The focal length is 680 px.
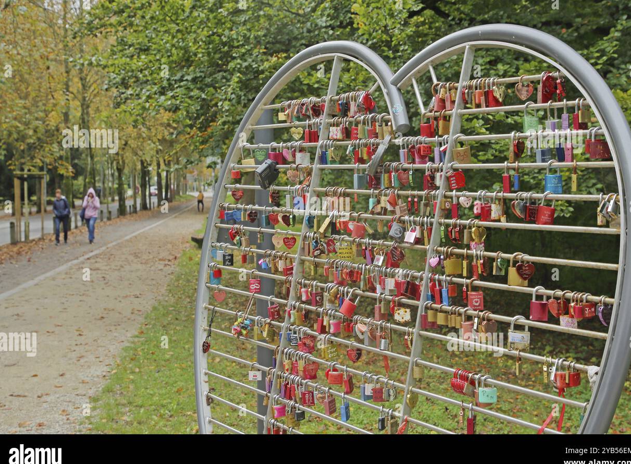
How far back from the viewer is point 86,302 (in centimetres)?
1342

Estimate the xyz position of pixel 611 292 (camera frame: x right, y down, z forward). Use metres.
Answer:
(5.04, 1.02, 11.61)

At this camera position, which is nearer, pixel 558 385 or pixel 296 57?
pixel 558 385

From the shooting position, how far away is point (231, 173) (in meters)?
4.82

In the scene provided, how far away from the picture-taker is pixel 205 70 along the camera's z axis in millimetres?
11186

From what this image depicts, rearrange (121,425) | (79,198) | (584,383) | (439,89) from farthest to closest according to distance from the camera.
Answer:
(79,198) > (584,383) > (121,425) > (439,89)

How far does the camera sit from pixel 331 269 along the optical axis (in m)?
3.79

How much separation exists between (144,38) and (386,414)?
10.7 meters

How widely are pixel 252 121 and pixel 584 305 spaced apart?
2715mm

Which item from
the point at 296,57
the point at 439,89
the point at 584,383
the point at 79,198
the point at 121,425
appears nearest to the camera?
the point at 439,89

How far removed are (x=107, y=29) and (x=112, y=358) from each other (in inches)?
306

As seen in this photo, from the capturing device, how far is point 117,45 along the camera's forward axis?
13.1 metres

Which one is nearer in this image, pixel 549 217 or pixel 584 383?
pixel 549 217

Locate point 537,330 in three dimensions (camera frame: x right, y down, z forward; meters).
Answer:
(3.72, 1.66, 11.45)

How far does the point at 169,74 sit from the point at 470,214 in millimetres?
5634

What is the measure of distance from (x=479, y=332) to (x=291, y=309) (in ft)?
4.30

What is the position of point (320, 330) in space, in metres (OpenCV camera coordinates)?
(0.03, 0.55, 3.81)

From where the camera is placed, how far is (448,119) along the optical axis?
3303 millimetres

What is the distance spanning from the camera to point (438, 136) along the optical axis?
333 centimetres

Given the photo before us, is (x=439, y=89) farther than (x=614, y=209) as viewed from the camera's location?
Yes

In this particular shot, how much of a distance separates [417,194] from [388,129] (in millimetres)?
419

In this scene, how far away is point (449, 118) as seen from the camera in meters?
3.33

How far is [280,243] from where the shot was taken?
171 inches
